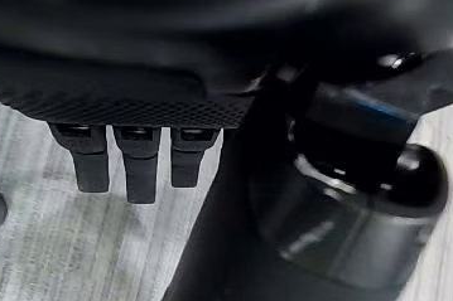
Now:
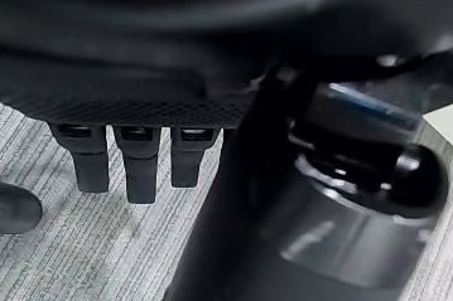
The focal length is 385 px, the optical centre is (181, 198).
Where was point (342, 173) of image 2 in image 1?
on the gripper
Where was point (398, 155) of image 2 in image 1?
on the gripper
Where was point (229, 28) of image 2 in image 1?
on the gripper
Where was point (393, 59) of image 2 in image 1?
on the gripper
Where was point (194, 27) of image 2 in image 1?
on the gripper
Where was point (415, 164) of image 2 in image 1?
on the gripper
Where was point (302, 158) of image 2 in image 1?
on the gripper
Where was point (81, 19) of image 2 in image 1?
on the gripper
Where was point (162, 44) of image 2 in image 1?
on the gripper
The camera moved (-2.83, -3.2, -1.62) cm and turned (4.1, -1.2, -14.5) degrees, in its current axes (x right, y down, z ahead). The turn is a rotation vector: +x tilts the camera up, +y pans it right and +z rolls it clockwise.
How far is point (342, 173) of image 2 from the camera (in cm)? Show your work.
Match in image 1: it moves with the camera, so can't triangulate
Depth by eye ≈ 5.4 cm
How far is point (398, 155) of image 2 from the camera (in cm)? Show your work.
Match in image 1: it moves with the camera, so can't triangulate
Depth by eye ≈ 5.5 cm
